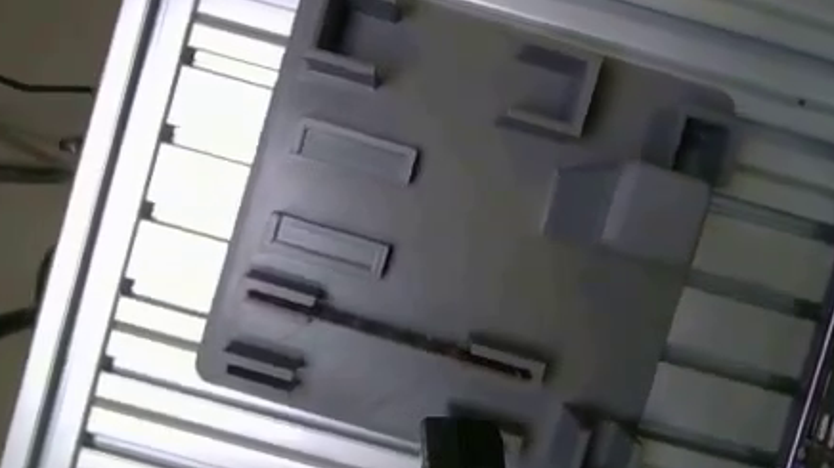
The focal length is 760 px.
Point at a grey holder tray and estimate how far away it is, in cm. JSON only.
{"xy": [479, 197], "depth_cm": 36.4}
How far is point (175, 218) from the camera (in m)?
0.377
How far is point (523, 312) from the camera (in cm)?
36.6
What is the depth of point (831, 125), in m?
0.370
